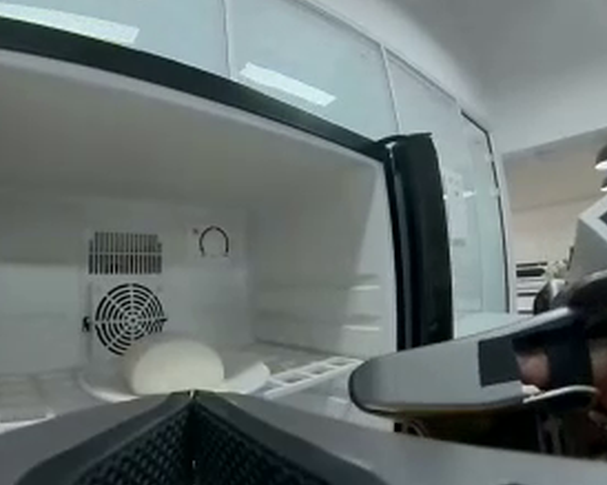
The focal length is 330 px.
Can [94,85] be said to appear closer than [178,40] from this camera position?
Yes

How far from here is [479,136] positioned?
3128 millimetres

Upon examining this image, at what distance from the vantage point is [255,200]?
399mm

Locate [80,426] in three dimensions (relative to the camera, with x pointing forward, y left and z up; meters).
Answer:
(0.068, 0.055, -0.051)

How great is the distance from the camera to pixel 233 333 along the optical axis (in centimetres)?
42.3

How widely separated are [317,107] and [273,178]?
1.148m

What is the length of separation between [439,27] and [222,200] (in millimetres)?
3307

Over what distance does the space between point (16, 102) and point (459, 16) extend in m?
3.856

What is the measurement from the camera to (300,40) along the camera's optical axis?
1354 millimetres

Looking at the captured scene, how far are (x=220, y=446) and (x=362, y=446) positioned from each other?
4.0 cm

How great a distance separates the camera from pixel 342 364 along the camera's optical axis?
0.322 meters

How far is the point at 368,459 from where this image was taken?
72 mm

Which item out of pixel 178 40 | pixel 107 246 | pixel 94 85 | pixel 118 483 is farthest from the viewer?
pixel 178 40

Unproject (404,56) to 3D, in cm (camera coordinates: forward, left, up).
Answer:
(206.2, -70.2, 117.1)

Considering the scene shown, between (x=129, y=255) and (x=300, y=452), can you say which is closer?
(x=300, y=452)

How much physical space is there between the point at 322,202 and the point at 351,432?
0.302 m

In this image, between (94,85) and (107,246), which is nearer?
(94,85)

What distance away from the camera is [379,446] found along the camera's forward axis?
78mm

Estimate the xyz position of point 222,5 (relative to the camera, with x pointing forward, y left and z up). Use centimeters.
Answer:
(107.6, 25.0, 89.8)

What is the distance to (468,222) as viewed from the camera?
2509 mm

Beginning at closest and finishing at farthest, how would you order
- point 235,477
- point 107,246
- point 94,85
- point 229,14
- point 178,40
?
point 235,477 < point 94,85 < point 107,246 < point 178,40 < point 229,14

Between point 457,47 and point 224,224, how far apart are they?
3.540 m

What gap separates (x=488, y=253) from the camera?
2835mm
